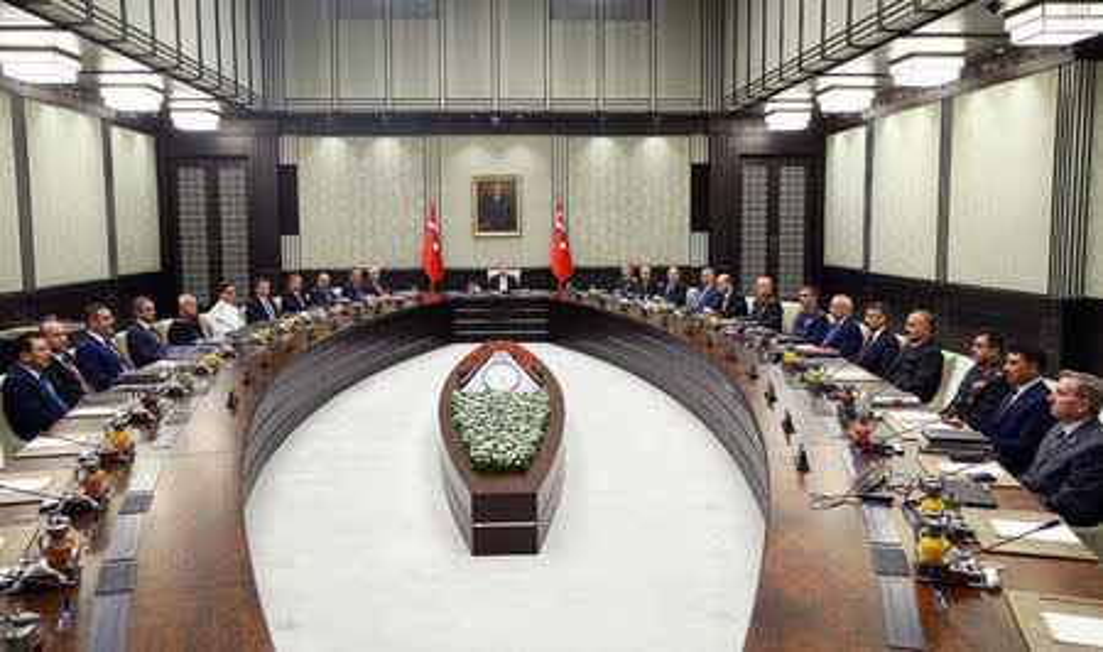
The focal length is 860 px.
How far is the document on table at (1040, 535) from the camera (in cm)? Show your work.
Opposite edges: (992, 527), (1073, 533)
True size ≈ 27.0 cm
Apparent size = √((1073 − 992)² + (533 − 527)²) = 81 px
Distance = focal length × true size / apparent size = 860 × 27.0 / 81 = 286.7 cm
